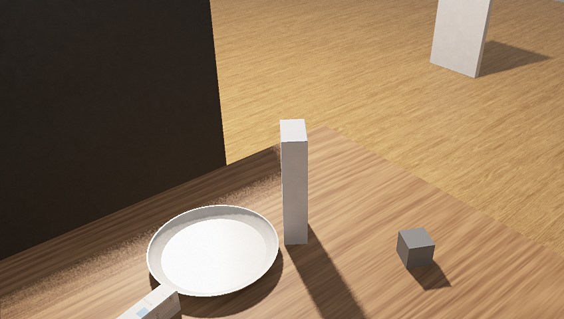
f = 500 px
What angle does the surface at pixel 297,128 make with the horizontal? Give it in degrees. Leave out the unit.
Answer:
0
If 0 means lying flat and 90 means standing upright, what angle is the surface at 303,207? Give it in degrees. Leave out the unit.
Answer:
90
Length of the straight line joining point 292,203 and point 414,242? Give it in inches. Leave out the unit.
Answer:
5.2
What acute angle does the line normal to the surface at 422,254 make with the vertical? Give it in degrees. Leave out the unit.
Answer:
90
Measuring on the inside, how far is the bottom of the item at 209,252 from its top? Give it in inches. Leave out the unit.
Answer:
0.4
